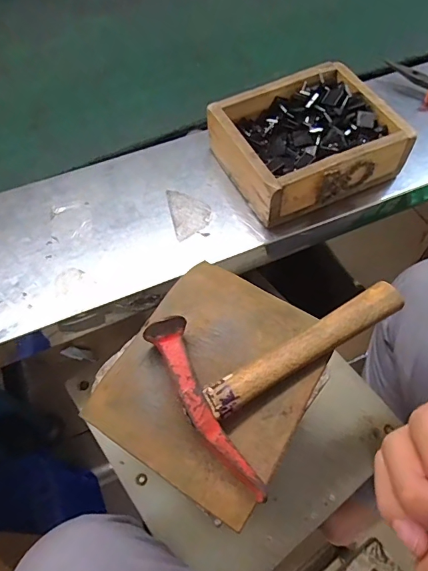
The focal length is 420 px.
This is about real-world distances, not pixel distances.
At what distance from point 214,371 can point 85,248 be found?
20.7cm

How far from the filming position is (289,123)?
500mm

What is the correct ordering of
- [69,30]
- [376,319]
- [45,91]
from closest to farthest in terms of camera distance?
[376,319] → [45,91] → [69,30]

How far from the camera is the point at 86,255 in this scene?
44.9 cm

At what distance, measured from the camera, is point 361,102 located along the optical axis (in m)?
0.477

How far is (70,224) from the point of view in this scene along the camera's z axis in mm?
473

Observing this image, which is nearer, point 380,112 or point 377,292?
point 377,292

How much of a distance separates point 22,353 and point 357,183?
0.397 metres

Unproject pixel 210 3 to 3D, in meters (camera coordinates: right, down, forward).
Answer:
(-0.007, -0.500, 0.748)

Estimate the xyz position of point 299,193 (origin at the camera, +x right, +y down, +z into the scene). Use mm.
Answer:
(88, -95, 434)

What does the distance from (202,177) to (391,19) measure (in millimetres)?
615

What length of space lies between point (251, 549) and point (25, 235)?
40.4 cm

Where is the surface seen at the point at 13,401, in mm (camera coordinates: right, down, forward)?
(-449, 258, 940)

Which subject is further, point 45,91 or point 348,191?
point 45,91

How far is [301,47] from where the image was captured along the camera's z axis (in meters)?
0.631

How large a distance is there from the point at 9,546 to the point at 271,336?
556mm

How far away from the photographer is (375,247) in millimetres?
1508

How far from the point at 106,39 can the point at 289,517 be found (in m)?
0.776

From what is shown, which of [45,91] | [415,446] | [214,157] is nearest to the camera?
[415,446]

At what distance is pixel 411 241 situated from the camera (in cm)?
147.2

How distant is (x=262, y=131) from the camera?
0.500m

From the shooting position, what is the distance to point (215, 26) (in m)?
0.701

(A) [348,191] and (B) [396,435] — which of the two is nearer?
(B) [396,435]
